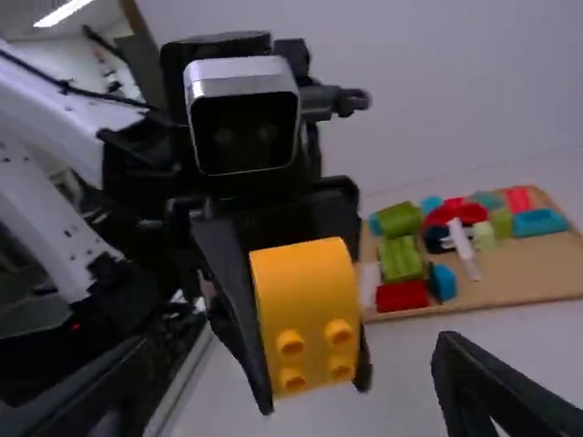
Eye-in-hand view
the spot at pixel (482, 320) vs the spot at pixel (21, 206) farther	the spot at pixel (482, 320)
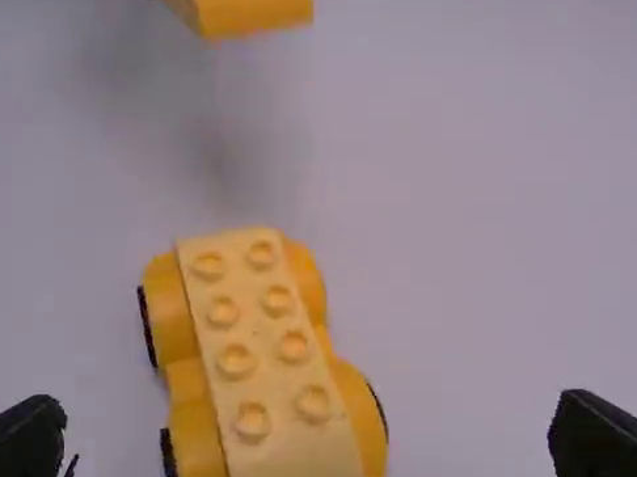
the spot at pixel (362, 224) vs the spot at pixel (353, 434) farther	the spot at pixel (362, 224)
